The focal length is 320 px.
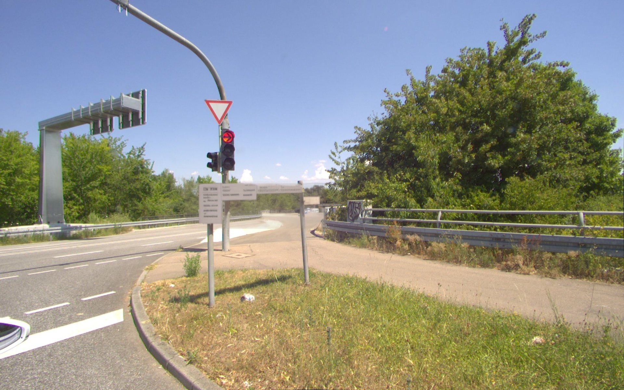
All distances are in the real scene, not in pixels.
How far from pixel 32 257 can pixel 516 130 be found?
49.9 ft

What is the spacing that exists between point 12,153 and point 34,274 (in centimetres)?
2067

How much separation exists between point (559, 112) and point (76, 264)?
13797 mm

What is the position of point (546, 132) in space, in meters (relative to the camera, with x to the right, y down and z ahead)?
(6.22, -1.75, 8.49)

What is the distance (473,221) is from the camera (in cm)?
846

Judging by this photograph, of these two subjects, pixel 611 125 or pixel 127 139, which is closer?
pixel 611 125

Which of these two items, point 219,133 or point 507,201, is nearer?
point 507,201

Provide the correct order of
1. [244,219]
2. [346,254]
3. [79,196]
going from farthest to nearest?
[79,196] → [346,254] → [244,219]

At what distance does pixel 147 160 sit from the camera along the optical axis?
33.8m

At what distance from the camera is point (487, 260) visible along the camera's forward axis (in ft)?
20.7

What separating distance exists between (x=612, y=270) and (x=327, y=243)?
6.63 m

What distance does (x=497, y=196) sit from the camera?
352 inches

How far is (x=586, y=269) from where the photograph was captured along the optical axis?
17.9 ft

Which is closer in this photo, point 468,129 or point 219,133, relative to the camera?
point 219,133

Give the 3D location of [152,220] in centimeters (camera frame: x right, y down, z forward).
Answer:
(-1729, 198, 3451)

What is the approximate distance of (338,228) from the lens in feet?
36.1

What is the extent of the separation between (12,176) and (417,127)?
26046 mm

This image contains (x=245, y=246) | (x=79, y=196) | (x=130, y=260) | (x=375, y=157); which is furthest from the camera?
(x=79, y=196)

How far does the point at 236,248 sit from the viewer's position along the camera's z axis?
10.00 meters

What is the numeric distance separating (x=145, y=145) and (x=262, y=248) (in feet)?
97.7

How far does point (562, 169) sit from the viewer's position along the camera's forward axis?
843 centimetres

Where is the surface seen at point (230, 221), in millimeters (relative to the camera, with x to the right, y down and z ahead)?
(-1136, 268, 4420)

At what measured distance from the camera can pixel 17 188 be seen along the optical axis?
23.6 metres
